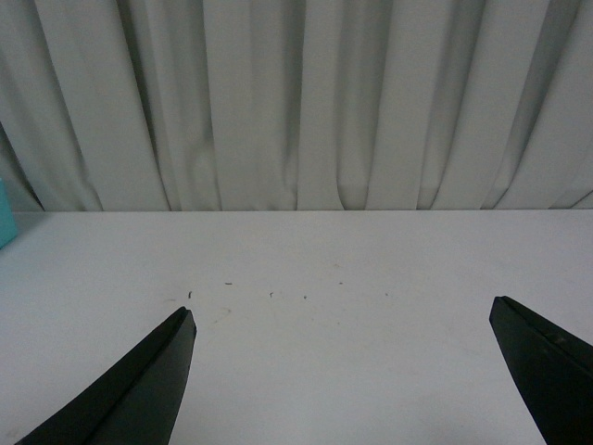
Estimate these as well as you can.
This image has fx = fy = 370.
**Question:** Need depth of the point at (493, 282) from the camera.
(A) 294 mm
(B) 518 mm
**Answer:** B

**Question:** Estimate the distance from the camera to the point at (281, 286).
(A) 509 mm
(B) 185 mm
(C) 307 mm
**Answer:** A

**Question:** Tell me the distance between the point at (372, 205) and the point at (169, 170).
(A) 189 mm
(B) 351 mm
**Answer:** B

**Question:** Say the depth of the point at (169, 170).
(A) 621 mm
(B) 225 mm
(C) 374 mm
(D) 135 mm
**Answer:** A

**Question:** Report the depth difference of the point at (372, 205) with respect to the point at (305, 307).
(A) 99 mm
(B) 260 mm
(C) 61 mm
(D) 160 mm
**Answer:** D

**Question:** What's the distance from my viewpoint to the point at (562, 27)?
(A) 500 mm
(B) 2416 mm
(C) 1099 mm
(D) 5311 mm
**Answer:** A

